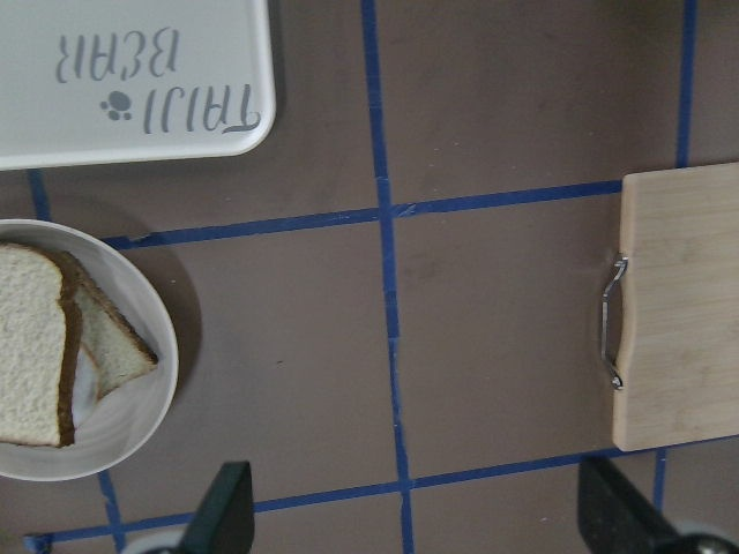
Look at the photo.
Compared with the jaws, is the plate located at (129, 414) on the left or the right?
Left
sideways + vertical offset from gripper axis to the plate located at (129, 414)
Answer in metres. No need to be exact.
0.20 m to the left / 0.08 m down
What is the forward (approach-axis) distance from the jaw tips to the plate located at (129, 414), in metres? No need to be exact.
0.25 m
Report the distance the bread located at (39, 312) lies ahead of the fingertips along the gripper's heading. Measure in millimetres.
203 mm
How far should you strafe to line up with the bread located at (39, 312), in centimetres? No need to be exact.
24 cm to the left
